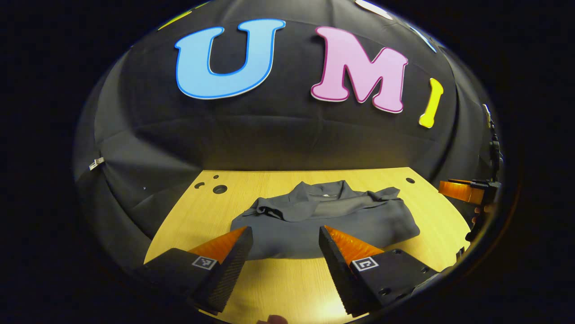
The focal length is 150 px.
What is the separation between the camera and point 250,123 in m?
0.43

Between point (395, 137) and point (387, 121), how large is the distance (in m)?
0.11

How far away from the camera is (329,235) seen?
0.12 meters

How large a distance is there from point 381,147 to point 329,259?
578 mm

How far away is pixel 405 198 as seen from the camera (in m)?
0.41

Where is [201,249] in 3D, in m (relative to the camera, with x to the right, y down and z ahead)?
(-0.072, 0.081, 0.083)

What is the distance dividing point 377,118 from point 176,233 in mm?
762

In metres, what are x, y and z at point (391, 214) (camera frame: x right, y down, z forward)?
(0.292, 0.162, 0.303)

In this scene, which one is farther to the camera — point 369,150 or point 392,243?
point 369,150

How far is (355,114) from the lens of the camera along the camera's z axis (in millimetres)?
407

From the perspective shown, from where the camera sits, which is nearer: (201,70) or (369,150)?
(201,70)

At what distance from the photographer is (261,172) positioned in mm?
602

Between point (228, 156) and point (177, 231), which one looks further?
point (228, 156)

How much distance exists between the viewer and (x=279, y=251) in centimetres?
24.7

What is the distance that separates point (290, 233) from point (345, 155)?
15.81 inches

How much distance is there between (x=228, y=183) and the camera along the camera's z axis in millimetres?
517

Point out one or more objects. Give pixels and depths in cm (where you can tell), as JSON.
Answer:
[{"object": "garment", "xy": [328, 220], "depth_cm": 34.6}, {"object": "bench", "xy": [287, 288]}]

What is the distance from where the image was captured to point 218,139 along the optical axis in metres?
0.46
